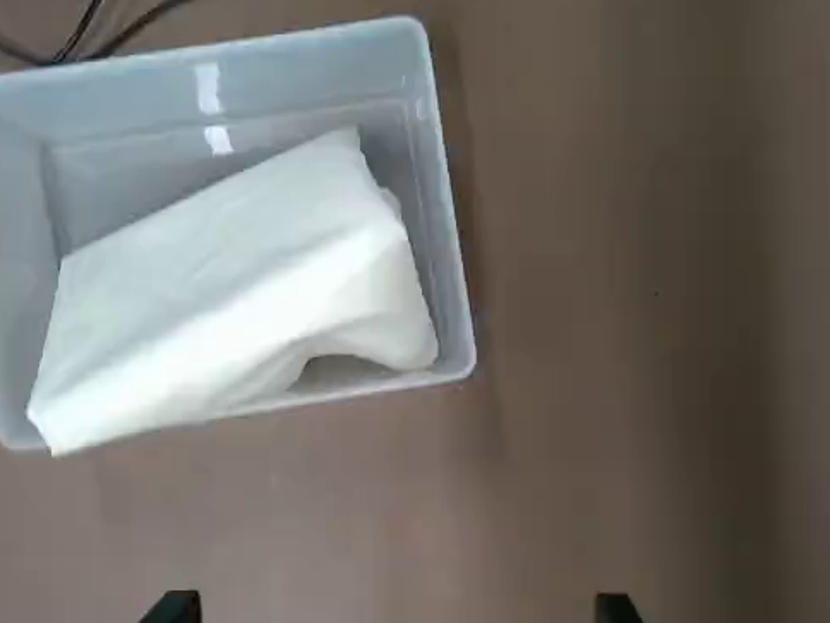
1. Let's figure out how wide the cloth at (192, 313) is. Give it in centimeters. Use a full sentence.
In reality, the cloth at (192, 313) is 14.5 cm wide.
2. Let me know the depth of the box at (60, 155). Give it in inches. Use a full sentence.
The estimated depth of the box at (60, 155) from the camera is 20.8 in.
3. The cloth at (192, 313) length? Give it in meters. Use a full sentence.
In real life, the cloth at (192, 313) is about 0.239 m long.
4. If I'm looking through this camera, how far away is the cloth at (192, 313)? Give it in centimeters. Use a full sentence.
The depth of the cloth at (192, 313) is 39.8 cm.
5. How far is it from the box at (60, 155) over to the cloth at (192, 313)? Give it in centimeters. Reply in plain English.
Straight-line distance, the box at (60, 155) to the cloth at (192, 313): 24.6 cm.
